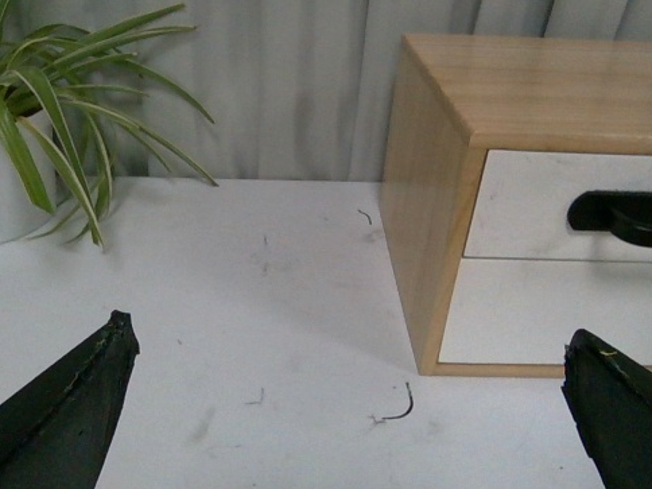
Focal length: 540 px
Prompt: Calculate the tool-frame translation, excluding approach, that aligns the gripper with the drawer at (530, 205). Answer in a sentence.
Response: The sideways and vertical offset from the gripper's axis to the drawer at (530, 205) is 14.2 cm to the right and 9.8 cm down.

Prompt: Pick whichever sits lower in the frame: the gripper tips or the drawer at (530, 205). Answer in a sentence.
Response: The gripper tips are lower in the frame.

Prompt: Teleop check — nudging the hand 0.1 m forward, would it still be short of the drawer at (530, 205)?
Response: Yes

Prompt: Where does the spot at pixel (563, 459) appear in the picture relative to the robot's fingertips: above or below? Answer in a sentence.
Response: The spot at pixel (563, 459) appears below the robot's fingertips in the picture.

